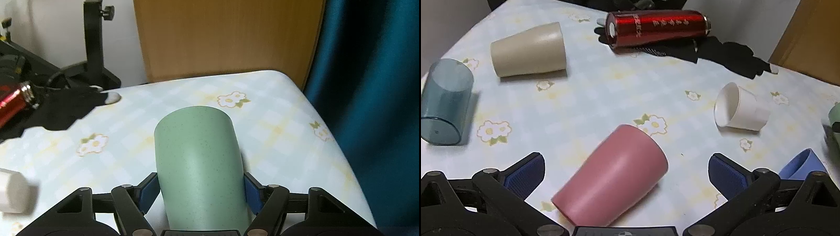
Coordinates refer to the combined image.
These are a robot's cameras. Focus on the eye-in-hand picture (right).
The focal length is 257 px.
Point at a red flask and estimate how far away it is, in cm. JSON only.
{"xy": [655, 29], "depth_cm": 42.5}
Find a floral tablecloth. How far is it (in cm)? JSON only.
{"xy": [596, 96], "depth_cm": 36.1}
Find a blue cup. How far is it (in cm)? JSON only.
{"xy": [802, 167], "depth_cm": 25.1}
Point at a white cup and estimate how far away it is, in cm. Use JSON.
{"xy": [740, 112], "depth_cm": 32.2}
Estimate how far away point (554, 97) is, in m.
0.345
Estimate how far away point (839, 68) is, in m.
0.496
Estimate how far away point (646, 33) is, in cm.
42.2
